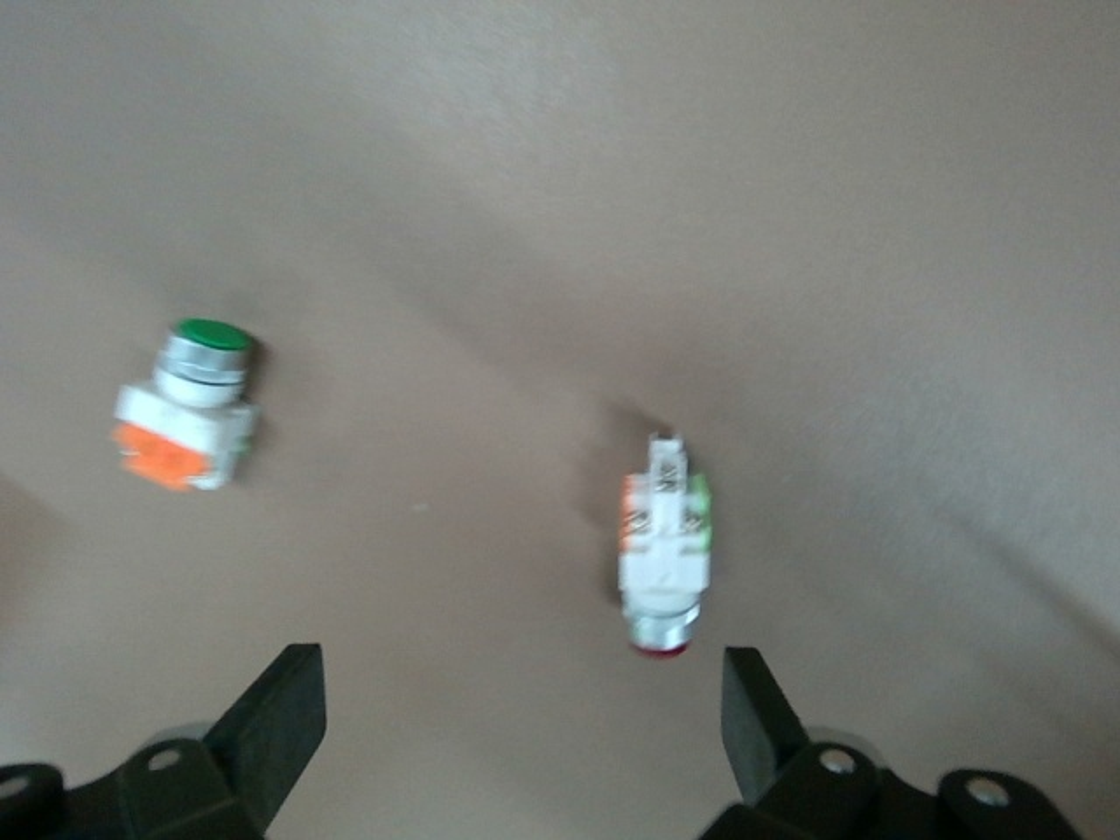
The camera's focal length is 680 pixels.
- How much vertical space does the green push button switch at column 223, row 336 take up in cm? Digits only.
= 2.0
